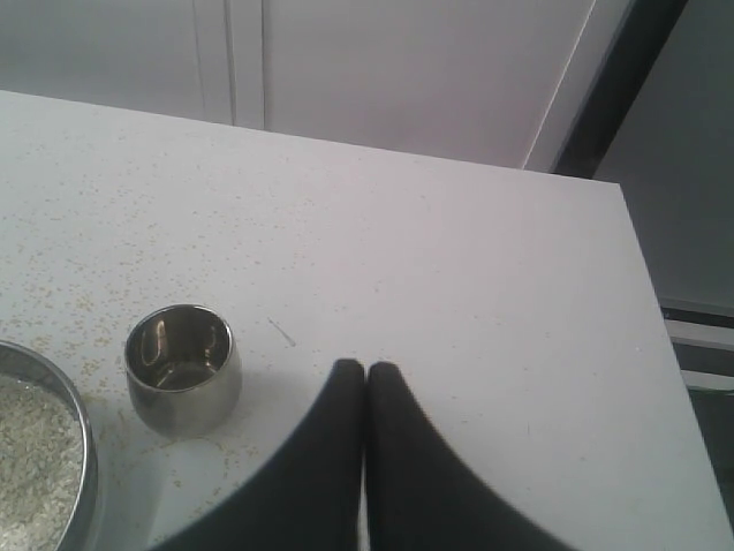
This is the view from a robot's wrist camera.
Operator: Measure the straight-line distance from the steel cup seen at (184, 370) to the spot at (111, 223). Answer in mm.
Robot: 193 mm
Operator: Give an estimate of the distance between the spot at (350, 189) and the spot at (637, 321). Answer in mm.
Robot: 306 mm
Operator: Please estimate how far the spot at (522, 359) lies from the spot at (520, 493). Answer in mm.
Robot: 114 mm
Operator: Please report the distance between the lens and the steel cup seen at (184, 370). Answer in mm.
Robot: 425 mm
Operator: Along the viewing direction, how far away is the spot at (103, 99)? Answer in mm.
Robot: 1050 mm
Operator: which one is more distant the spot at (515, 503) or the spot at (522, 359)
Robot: the spot at (522, 359)
